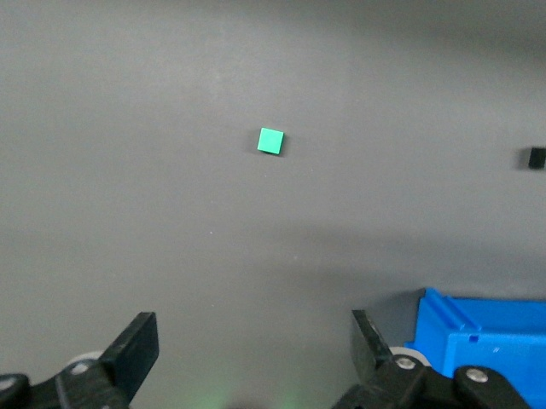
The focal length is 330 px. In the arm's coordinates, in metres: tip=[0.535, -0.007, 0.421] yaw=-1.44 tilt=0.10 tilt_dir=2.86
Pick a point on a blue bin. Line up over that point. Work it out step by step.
Blue bin: pixel (478, 328)
Spot straight below the gripper: (279, 200)
Offset right in the picture ≈ 0.287 m
Offset up in the picture ≈ -0.170 m
Picture right, in the arm's axes = (cos(yaw), sin(yaw)) = (cos(-1.44), sin(-1.44)) = (0.130, -0.991)
Picture up, in the arm's axes = (-sin(yaw), cos(yaw)) = (0.991, 0.130)
Move = offset right * picture right + offset up * picture up = 0.287 * (0.130, -0.991) + (-0.170) * (0.991, 0.130) = (-0.131, -0.307) m
Target = tip + move = (0.535, -0.007) + (-0.131, -0.307) = (0.404, -0.314) m
Distance to move = sqrt((-0.131)^2 + (-0.307)^2) = 0.334 m
Lined up already (within 0.02 m)? 0.334 >= 0.02, so no
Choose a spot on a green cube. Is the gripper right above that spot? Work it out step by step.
Green cube: pixel (270, 141)
Spot straight below the gripper: (279, 200)
Offset right in the picture ≈ -0.012 m
Offset up in the picture ≈ 0.102 m
Picture right, in the arm's axes = (cos(yaw), sin(yaw)) = (cos(-1.44), sin(-1.44)) = (0.130, -0.991)
Picture up, in the arm's axes = (-sin(yaw), cos(yaw)) = (0.991, 0.130)
Move = offset right * picture right + offset up * picture up = -0.012 * (0.130, -0.991) + 0.102 * (0.991, 0.130) = (0.100, 0.025) m
Target = tip + move = (0.535, -0.007) + (0.100, 0.025) = (0.635, 0.018) m
Distance to move = sqrt(0.100^2 + 0.025^2) = 0.103 m
Lined up (within 0.02 m)? 0.103 >= 0.02, so no
